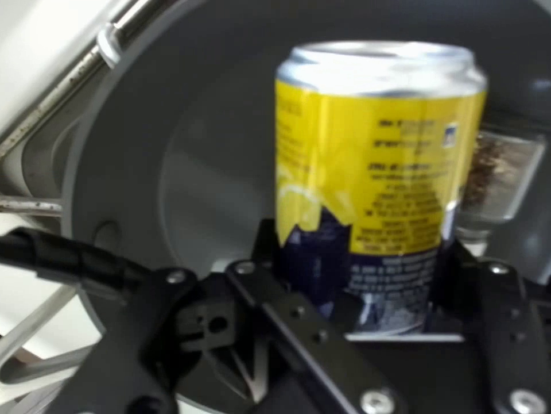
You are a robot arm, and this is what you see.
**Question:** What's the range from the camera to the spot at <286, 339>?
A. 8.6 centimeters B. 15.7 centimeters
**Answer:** A.

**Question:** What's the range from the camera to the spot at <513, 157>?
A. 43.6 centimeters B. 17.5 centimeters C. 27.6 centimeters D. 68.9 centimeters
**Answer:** B.

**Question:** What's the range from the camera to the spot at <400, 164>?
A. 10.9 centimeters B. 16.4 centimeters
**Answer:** A.

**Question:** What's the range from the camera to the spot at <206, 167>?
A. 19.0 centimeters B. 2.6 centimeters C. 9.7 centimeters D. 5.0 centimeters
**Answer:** A.

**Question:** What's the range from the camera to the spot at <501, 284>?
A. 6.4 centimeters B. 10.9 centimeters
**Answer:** B.

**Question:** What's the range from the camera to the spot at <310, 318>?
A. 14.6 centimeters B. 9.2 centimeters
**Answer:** B.

